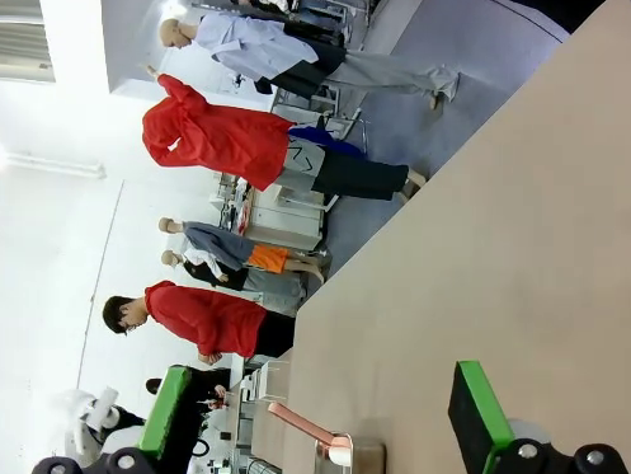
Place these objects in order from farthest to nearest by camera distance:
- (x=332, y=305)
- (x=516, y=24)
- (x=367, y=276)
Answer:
(x=516, y=24) > (x=332, y=305) > (x=367, y=276)

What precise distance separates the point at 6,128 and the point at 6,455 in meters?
3.601

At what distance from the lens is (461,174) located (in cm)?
56.7

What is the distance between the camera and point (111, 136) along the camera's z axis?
4445mm

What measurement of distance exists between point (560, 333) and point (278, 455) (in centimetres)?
201.3

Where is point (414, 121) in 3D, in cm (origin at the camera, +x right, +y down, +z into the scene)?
(62.8, -74.2, 283.4)

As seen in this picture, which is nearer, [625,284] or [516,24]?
[625,284]

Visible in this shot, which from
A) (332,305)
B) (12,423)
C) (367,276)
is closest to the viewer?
(367,276)

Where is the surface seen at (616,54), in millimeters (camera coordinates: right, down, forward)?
(262, -164, 321)

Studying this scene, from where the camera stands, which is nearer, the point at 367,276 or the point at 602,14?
the point at 602,14

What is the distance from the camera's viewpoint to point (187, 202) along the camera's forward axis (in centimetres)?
538.2

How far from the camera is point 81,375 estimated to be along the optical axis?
14.393 feet

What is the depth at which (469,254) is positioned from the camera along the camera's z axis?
51.3cm

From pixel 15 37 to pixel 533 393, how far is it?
4.752 meters

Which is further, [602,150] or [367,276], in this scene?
[367,276]

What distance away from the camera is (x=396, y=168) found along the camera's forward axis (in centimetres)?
268.4

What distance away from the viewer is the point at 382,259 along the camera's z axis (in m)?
0.768

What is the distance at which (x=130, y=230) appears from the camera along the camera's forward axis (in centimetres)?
504.6

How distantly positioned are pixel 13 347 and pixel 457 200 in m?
5.209

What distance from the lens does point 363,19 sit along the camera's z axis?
3821mm

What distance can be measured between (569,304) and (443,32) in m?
2.731

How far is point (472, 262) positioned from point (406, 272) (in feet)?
0.576

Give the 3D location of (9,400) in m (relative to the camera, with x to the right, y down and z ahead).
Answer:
(-3.371, 1.743, 4.020)
